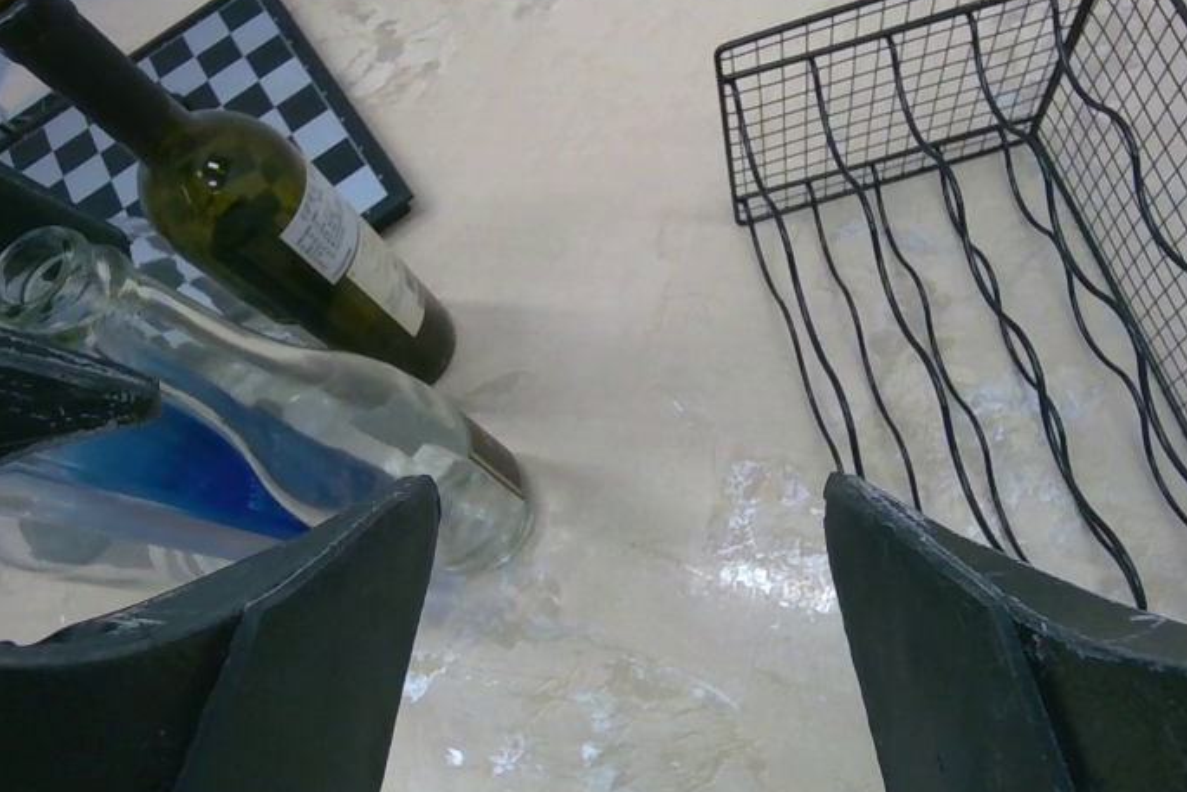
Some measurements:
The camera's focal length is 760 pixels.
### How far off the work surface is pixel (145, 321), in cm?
roughly 28.0 centimeters

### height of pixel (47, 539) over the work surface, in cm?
roughly 14.8 centimeters

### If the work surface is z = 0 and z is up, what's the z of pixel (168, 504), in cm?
roughly 18.0 centimeters

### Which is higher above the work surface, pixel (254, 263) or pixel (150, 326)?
pixel (150, 326)

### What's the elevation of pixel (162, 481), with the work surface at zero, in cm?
roughly 18.5 centimeters

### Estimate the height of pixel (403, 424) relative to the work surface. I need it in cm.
roughly 16.7 centimeters

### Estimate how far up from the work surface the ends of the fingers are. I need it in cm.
roughly 28.9 centimeters

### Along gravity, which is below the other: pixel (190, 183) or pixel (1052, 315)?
pixel (1052, 315)

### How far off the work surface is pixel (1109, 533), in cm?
roughly 0.0 centimeters

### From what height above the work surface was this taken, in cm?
roughly 43.4 centimeters

